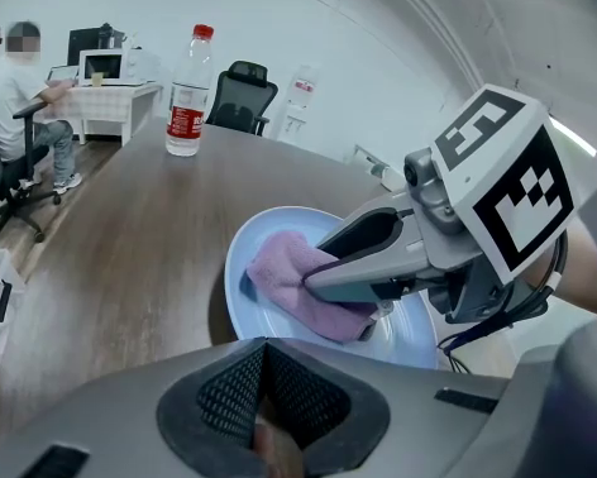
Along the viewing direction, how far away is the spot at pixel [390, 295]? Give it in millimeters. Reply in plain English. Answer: The camera is separated from the spot at pixel [390, 295] by 126mm.
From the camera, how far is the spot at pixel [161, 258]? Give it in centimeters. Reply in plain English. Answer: In this image, the depth of the spot at pixel [161, 258] is roughly 15.0cm.
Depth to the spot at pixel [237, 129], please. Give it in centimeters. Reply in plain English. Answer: The spot at pixel [237, 129] appears at a camera distance of 157.5cm.
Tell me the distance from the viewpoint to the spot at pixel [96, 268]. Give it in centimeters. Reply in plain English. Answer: The distance from the camera to the spot at pixel [96, 268] is 10.9cm.
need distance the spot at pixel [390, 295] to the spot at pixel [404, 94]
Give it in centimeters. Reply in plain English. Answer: The Euclidean distance from the spot at pixel [390, 295] to the spot at pixel [404, 94] measures 385.1cm.
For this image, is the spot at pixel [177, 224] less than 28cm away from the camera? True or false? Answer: true
